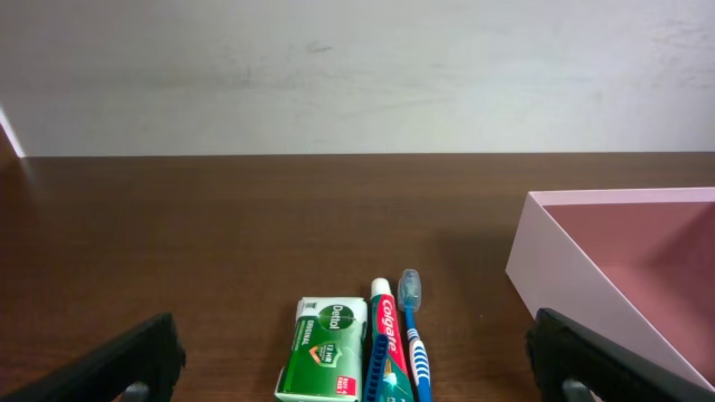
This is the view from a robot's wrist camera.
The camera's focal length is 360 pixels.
**Question:** Depth ordering question: point column 258, row 144 in front of point column 458, row 276 relative to the camera? Answer yes or no.
**Answer:** No

**Question:** Depth ordering question: point column 613, row 306 in front of point column 117, row 45 relative to the camera? Answer yes or no.
**Answer:** Yes

**Question:** Depth ordering question: point column 553, row 134 in front of point column 67, row 281 relative to the camera? Answer yes or no.
**Answer:** No

**Question:** How far back from the lens is point column 189, row 78, in centimeters?
**Answer:** About 54.4 cm.

**Question:** If I drew a straight line from point column 258, row 144 to point column 67, row 281, how long would it be, in centimeters?
**Answer:** 32.9 cm or so.

